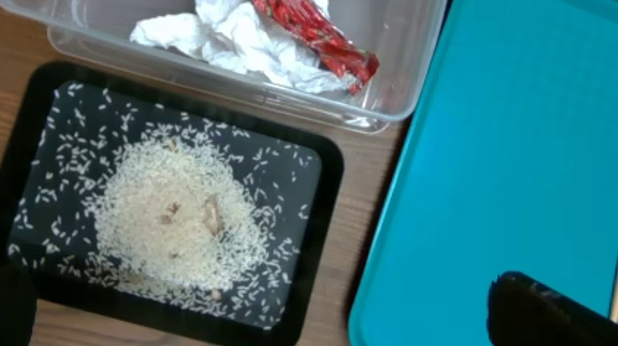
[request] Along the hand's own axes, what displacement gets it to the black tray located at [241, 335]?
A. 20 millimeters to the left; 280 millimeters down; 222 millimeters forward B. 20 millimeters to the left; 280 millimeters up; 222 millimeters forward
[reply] A
